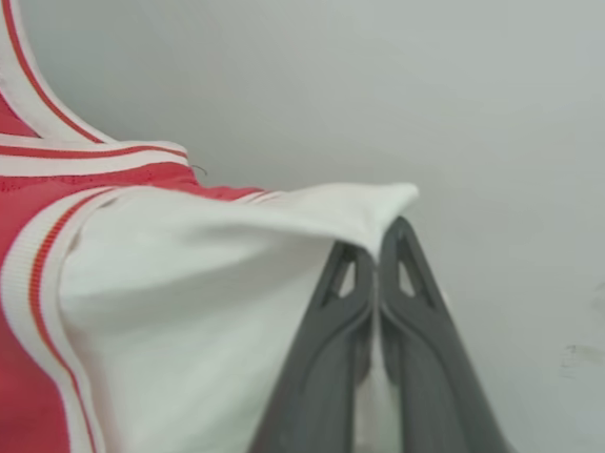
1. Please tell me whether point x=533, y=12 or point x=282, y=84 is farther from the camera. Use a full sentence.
Between point x=533, y=12 and point x=282, y=84, the one lying at greater depth is point x=282, y=84.
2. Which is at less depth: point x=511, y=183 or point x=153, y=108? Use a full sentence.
In the depth comparison of point x=511, y=183 and point x=153, y=108, the closer one is point x=511, y=183.
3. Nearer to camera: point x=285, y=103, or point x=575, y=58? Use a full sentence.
In the depth comparison of point x=285, y=103 and point x=575, y=58, the closer one is point x=575, y=58.
